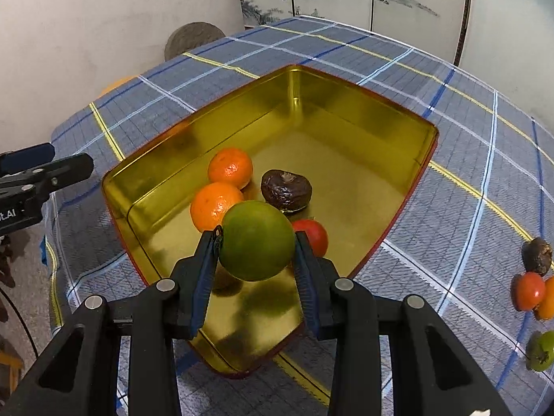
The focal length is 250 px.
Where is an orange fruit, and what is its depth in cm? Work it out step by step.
Location: (209, 205)
Endpoints: (194, 224), (231, 184)
Apparent size = √((231 − 194)² + (224 − 184)²) = 54 px
Real size ≈ 3.8 cm
Depth = focal length × real size / apparent size = 250 × 3.8 / 54 = 17.6 cm
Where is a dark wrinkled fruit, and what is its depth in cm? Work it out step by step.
Location: (287, 190)
Endpoints: (261, 186), (310, 198)
Apparent size = √((310 − 261)² + (198 − 186)²) = 50 px
Real size ≈ 3.7 cm
Depth = focal length × real size / apparent size = 250 × 3.7 / 50 = 18.5 cm
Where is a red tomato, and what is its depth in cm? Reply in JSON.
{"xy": [318, 238], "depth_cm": 14.5}
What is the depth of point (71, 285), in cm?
15.8
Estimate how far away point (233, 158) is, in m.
0.19
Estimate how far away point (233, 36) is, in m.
0.50
